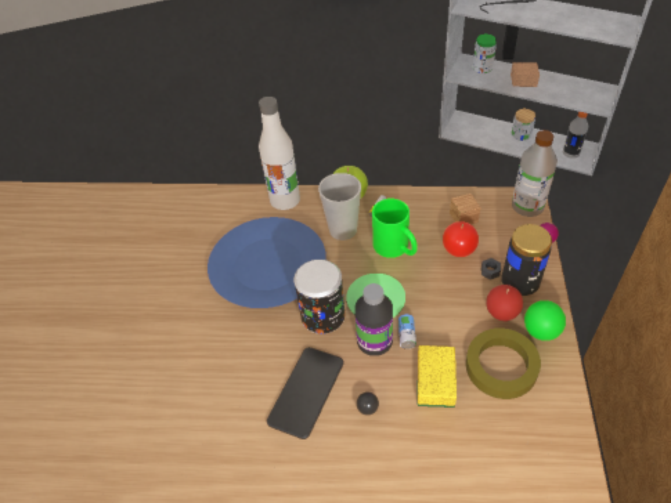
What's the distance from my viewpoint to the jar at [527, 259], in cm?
Its depth is about 96.7 centimeters.
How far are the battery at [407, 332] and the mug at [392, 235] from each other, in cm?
About 18.1 centimeters.
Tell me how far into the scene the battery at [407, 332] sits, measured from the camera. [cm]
About 98.1 centimeters.
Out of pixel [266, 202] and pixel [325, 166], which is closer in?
It looks like pixel [266, 202] is nearer.
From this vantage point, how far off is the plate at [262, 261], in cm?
Somewhere near 112.4 centimeters.
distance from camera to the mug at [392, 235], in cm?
Maybe 107.0 centimeters.
